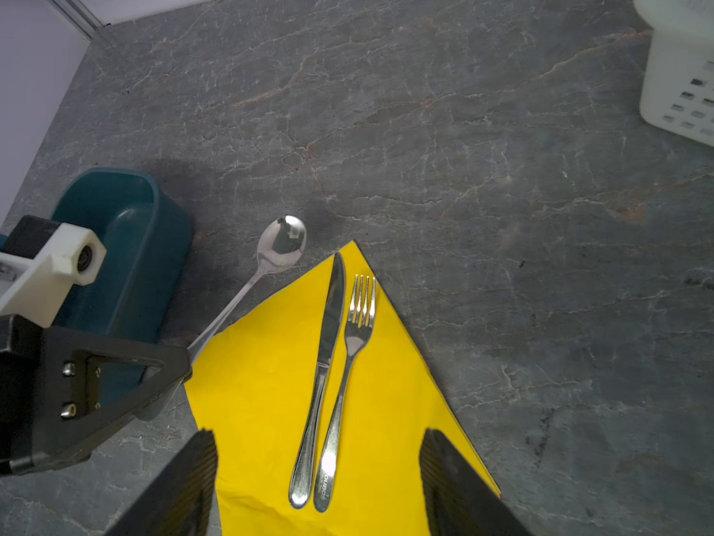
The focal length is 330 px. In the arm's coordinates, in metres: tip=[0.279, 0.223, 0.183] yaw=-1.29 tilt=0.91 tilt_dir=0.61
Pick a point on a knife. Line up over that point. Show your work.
Knife: at (328, 353)
Where the gripper would land: (400, 418)
Gap right in the picture ≈ -0.055 m
Gap up in the picture ≈ 0.045 m
Picture right, in the arm's axes = (cos(yaw), sin(yaw)) = (cos(-1.29), sin(-1.29)) = (0.277, -0.961)
Picture up, in the arm's axes = (-sin(yaw), cos(yaw)) = (0.961, 0.277)
Move = gap right * picture right + gap up * picture up = -0.055 * (0.277, -0.961) + 0.045 * (0.961, 0.277) = (0.028, 0.065) m
Goal = tip + move = (0.279, 0.223) + (0.028, 0.065) = (0.307, 0.288) m
Length of the move = sqrt(0.028^2 + 0.065^2) = 0.071 m
Lined up to begin with (within 0.02 m)? 0.071 >= 0.02, so no
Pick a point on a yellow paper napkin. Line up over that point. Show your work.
Yellow paper napkin: at (264, 394)
Where the gripper would land: (400, 418)
Gap right in the picture ≈ -0.113 m
Gap up in the picture ≈ 0.016 m
Picture right, in the arm's axes = (cos(yaw), sin(yaw)) = (cos(-1.29), sin(-1.29)) = (0.277, -0.961)
Picture up, in the arm's axes = (-sin(yaw), cos(yaw)) = (0.961, 0.277)
Move = gap right * picture right + gap up * picture up = -0.113 * (0.277, -0.961) + 0.016 * (0.961, 0.277) = (-0.016, 0.113) m
Goal = tip + move = (0.279, 0.223) + (-0.016, 0.113) = (0.263, 0.336) m
Length of the move = sqrt((-0.016)^2 + 0.113^2) = 0.114 m
Lined up to begin with (within 0.02 m)? 0.114 >= 0.02, so no
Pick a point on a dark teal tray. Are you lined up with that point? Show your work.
Dark teal tray: at (126, 242)
Where the gripper would land: (400, 418)
Gap right in the picture ≈ -0.316 m
Gap up in the picture ≈ 0.182 m
Picture right, in the arm's axes = (cos(yaw), sin(yaw)) = (cos(-1.29), sin(-1.29)) = (0.277, -0.961)
Picture up, in the arm's axes = (-sin(yaw), cos(yaw)) = (0.961, 0.277)
Move = gap right * picture right + gap up * picture up = -0.316 * (0.277, -0.961) + 0.182 * (0.961, 0.277) = (0.087, 0.354) m
Goal = tip + move = (0.279, 0.223) + (0.087, 0.354) = (0.366, 0.577) m
Length of the move = sqrt(0.087^2 + 0.354^2) = 0.365 m
Lined up (within 0.02 m)? 0.365 >= 0.02, so no
